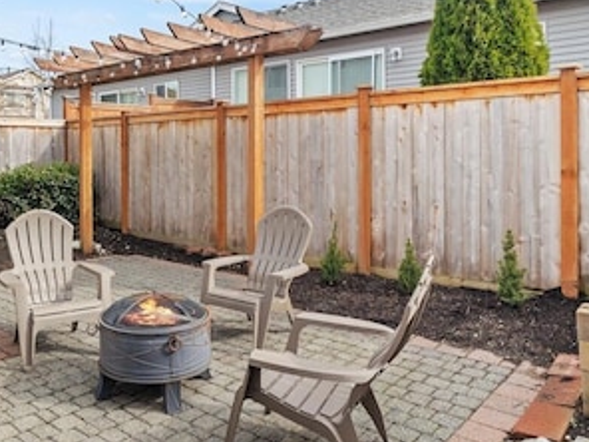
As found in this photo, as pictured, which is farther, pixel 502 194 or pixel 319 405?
pixel 502 194

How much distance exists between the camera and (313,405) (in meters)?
2.59

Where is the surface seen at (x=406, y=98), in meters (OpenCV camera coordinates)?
(1.03, -1.18, 5.41)

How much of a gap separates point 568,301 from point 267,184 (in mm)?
3110

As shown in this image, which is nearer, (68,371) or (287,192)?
(68,371)

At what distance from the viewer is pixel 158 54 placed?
18.4 feet

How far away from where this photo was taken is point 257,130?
553 cm

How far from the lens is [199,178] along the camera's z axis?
7206 mm

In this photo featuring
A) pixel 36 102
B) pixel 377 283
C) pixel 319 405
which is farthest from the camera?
pixel 36 102

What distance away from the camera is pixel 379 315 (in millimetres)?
4747

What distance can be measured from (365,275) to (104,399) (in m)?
3.17

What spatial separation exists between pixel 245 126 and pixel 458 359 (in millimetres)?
3724

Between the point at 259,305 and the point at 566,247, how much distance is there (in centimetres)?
253

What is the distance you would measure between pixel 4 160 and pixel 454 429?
777cm

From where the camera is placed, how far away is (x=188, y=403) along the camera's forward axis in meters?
3.20

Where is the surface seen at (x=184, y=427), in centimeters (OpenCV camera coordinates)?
(-59, 105, 294)

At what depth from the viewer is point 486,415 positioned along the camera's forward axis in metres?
3.21

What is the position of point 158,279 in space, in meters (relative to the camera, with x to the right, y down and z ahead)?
(-1.51, 0.63, 6.00)

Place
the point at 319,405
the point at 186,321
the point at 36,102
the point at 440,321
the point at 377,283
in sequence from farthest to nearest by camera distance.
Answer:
the point at 36,102
the point at 377,283
the point at 440,321
the point at 186,321
the point at 319,405

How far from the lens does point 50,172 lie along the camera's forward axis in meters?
7.95

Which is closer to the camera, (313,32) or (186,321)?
(186,321)

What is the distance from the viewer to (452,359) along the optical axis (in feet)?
13.1

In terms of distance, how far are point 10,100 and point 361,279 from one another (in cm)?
1873
